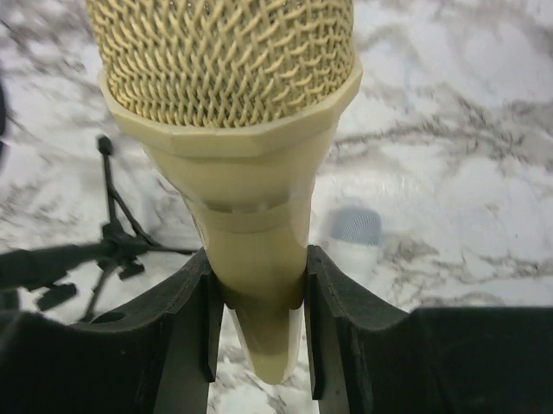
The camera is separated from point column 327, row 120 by 7.2 cm.
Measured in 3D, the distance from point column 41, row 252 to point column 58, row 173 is 18.5 cm.
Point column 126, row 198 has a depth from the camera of 34.8 cm.
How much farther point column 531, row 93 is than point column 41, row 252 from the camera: 12.2 cm.
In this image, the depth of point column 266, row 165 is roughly 7.3 cm.
